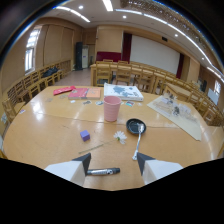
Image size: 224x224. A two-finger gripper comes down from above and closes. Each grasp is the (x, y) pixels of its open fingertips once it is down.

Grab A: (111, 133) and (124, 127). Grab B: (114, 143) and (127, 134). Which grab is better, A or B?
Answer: B

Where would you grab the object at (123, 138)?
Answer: [[113, 141], [126, 135]]

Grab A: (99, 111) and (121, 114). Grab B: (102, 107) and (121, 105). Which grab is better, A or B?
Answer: B

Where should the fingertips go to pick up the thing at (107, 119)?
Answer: [[102, 103], [121, 105]]

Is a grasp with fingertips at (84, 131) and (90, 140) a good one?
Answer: Yes

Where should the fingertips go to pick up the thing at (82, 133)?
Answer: [[79, 139], [90, 134]]

